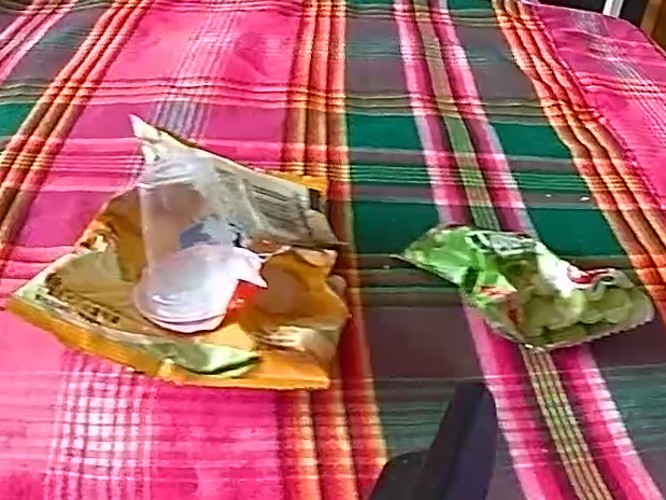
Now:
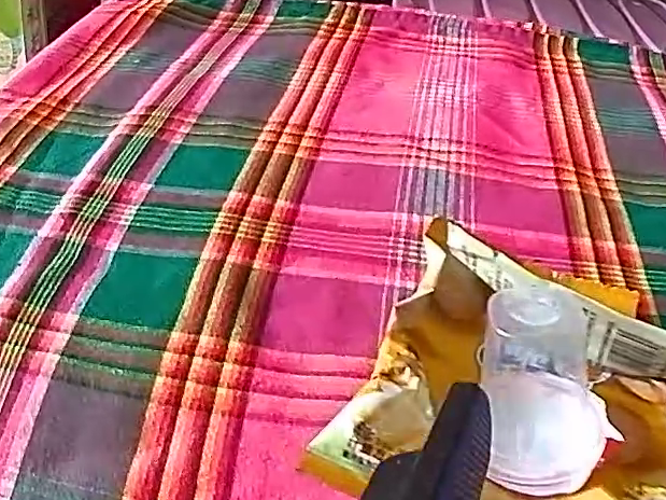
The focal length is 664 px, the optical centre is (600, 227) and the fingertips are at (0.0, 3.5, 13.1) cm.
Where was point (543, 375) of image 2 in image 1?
[224, 246]
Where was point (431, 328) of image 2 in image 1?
[138, 215]
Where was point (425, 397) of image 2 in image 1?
[113, 259]
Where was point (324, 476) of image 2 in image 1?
[22, 315]
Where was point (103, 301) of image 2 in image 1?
out of view
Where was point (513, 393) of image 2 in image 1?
[191, 260]
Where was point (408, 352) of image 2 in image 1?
[106, 227]
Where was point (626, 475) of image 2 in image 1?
[271, 319]
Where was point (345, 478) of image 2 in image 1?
[36, 315]
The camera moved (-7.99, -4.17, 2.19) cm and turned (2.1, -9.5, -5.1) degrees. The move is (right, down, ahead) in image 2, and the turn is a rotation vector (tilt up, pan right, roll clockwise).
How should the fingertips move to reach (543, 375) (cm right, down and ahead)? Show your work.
Same point in image 1: (224, 246)
Lens distortion: too large to triangulate
Estimated depth ≈ 17.0 cm
Right of the camera = (x − centre x) × depth / focal length = (543 − 600) × 17.0 / 664 = -1.5 cm
Down from the camera = (y − centre y) × depth / focal length = (375 − 227) × 17.0 / 664 = 3.8 cm
From the fingertips = (right, down, depth) − fingertips = (-1.5, 3.8, 17.0) − (0.0, 3.5, 13.1) = (-1.5, 0.3, 3.9) cm
Would closing now pinch that exact spot? no
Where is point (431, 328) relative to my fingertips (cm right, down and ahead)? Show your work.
Same point in image 1: (138, 215)
Lens distortion: too large to triangulate
Estimated depth ≈ 20.3 cm
Right of the camera ≈ -5.3 cm
Down from the camera ≈ 3.2 cm
From the fingertips = (right, down, depth) − fingertips = (-5.3, 3.2, 20.3) − (0.0, 3.5, 13.1) = (-5.3, -0.3, 7.2) cm
Would closing now pinch that exact spot? no
